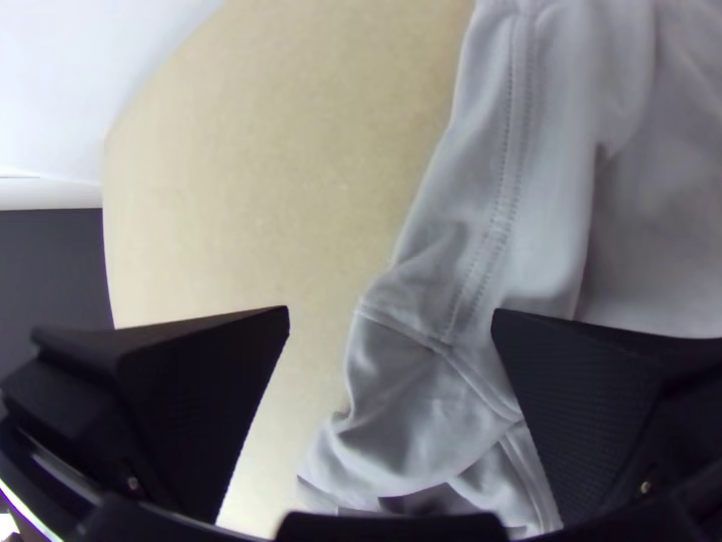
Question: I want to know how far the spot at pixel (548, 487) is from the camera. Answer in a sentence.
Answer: Looking through the camera, the spot at pixel (548, 487) is about 10.0 cm away.

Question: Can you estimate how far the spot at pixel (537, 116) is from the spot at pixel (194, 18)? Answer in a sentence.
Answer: distance from the spot at pixel (194, 18) to the spot at pixel (537, 116) is roughly 31.4 cm

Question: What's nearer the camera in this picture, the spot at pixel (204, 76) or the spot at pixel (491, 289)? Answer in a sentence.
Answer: When the spot at pixel (204, 76) and the spot at pixel (491, 289) are compared by distance to the camera, the closer is the spot at pixel (491, 289).

